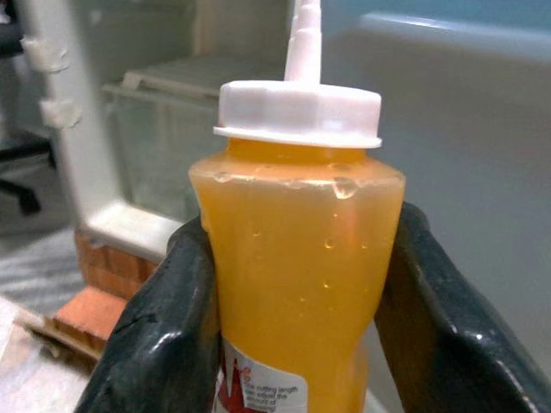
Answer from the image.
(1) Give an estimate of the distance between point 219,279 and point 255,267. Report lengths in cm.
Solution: 0.9
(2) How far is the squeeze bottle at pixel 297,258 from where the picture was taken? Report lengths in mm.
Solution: 64
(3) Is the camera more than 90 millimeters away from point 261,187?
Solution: No.
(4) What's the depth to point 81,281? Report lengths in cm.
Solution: 82.2
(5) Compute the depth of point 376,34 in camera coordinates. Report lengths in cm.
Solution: 17.9
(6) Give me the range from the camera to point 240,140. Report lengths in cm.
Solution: 6.9
